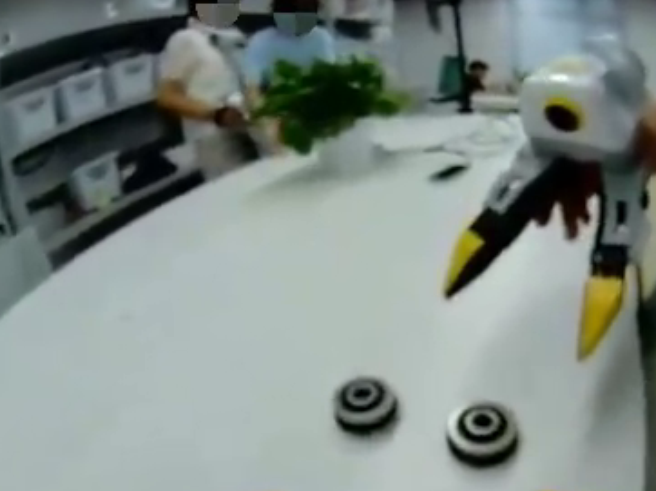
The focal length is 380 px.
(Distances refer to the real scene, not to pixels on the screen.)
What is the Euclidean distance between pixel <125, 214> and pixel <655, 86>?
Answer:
~5711 millimetres
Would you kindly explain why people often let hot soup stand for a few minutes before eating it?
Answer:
Letting it stand allows the soup to cool a little so that it doesn't burn the mouth.
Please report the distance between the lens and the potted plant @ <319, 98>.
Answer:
~838 millimetres
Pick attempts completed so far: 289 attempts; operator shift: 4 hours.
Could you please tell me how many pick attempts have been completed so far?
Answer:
289 attempts
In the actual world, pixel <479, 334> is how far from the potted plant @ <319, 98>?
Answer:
~698 millimetres
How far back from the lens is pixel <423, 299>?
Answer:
~360 millimetres
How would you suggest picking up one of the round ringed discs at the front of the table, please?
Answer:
Please grip it gently by opposite sides of its outer rim and lift it straight up.
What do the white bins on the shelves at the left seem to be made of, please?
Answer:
Most likely plastic
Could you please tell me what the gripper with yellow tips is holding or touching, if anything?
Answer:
The gripper's jaws are open and don't appear to be holding or touching anything.
